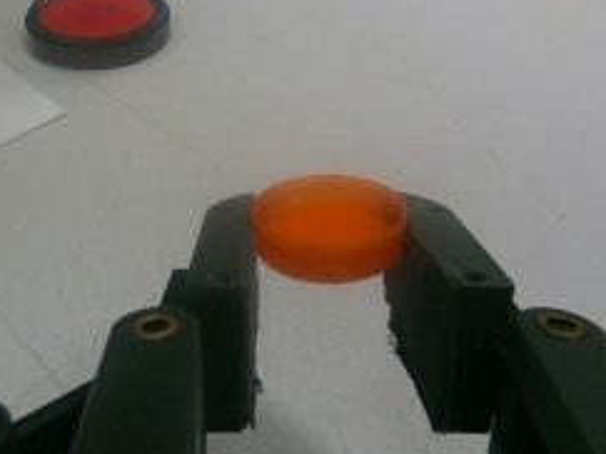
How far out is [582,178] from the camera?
22.3cm

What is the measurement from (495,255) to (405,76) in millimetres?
112

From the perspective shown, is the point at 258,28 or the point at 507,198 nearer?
the point at 507,198

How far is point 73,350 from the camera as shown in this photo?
152 mm

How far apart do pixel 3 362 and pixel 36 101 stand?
12.5 centimetres

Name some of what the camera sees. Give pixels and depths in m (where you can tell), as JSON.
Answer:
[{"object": "black case", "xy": [96, 18], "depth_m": 0.254}, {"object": "shallow orange cap", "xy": [330, 223]}]

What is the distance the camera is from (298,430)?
0.143 meters

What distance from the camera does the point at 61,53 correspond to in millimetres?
239

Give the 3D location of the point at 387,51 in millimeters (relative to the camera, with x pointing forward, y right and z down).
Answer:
(277, 43, -90)

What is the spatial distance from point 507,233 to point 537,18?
18.2cm

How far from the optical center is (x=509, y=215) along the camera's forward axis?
20.4 centimetres

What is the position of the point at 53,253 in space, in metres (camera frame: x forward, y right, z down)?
(0.173, -0.082, 0.009)

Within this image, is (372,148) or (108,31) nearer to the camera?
(372,148)

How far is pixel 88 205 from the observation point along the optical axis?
0.189m

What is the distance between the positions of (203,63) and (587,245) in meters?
0.181

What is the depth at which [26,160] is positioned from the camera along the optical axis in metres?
0.201

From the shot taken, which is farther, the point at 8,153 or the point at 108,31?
the point at 108,31

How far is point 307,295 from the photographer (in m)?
0.172
